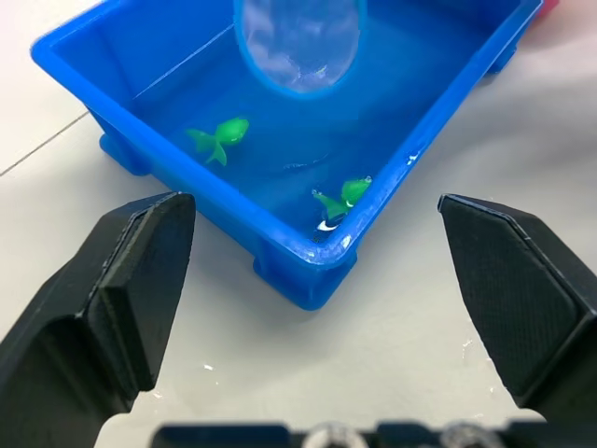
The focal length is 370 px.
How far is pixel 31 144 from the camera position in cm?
26.5

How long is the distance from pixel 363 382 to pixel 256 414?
5.9 cm

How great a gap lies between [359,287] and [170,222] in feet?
0.516

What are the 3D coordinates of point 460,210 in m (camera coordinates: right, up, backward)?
(0.040, 0.003, -0.090)

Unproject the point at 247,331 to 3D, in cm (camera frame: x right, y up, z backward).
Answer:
(-2.7, -6.1, -20.6)

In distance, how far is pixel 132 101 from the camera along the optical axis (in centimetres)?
24.5

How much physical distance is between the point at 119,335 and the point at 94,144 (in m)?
0.245

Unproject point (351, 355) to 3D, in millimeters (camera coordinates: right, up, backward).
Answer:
(31, -74, -203)

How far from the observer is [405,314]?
212 mm

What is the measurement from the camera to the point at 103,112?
6.76 inches

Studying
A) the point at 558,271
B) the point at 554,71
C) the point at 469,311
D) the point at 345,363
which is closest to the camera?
the point at 558,271

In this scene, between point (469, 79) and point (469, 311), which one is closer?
point (469, 311)

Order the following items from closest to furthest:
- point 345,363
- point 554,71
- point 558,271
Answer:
point 558,271, point 345,363, point 554,71

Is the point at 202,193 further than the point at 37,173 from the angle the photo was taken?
No

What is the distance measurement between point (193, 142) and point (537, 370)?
0.740 ft

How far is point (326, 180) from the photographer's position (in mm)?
233

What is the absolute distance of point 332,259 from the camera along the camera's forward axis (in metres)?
0.140

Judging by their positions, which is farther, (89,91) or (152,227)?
(89,91)

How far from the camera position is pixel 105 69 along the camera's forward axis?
217 millimetres

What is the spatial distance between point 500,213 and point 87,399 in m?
0.084

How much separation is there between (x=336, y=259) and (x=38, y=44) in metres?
0.190

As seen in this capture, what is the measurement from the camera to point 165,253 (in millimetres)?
75

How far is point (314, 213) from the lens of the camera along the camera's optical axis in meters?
0.224
